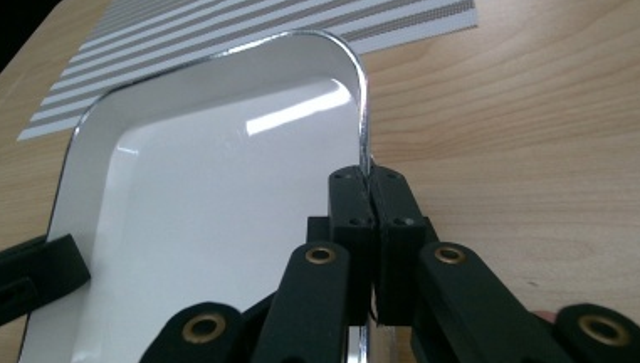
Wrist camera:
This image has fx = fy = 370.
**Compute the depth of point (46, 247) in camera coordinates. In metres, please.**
0.150 m.

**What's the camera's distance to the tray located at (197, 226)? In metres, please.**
0.161 m.

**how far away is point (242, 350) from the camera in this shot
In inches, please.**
2.2 in.

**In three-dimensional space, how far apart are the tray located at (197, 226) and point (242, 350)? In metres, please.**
0.114 m.

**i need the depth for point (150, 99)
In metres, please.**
0.182 m.

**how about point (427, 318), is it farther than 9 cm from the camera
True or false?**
False.

